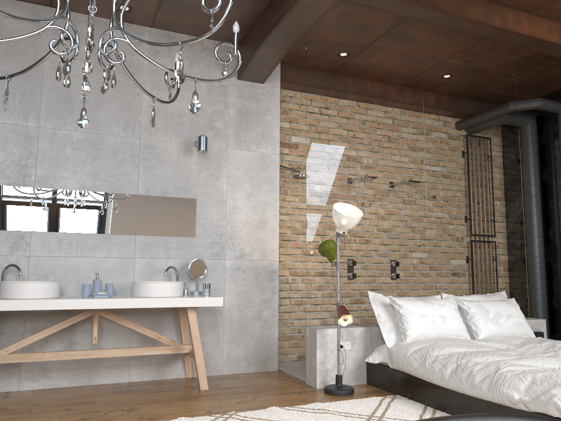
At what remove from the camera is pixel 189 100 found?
15.9 ft

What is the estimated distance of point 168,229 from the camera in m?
4.62

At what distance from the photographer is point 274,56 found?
4687 mm

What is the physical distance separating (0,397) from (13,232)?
131cm

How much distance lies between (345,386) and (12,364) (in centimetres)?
275

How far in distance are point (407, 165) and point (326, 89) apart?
117 centimetres

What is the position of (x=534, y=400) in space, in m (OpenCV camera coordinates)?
(1.43, 1.07, 2.74)

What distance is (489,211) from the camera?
5.44 metres

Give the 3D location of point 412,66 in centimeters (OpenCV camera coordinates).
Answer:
(143, -155, 524)

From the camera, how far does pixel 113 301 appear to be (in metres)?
3.83

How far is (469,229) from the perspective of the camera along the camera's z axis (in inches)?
209

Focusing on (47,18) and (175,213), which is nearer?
(47,18)

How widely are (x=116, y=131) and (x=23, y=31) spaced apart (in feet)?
3.80

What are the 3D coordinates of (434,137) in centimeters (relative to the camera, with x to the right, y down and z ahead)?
(167, -78, 525)

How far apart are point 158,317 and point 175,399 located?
0.94 meters

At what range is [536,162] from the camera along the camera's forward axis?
6358 millimetres

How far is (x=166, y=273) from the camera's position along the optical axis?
4.38 meters

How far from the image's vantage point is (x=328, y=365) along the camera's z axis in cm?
421

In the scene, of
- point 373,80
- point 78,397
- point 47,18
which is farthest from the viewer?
point 373,80

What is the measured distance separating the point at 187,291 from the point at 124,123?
5.54 ft

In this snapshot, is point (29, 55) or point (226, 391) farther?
point (29, 55)

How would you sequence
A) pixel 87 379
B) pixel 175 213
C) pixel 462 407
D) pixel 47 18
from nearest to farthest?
1. pixel 47 18
2. pixel 462 407
3. pixel 87 379
4. pixel 175 213

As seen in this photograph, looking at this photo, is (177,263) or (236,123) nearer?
(177,263)
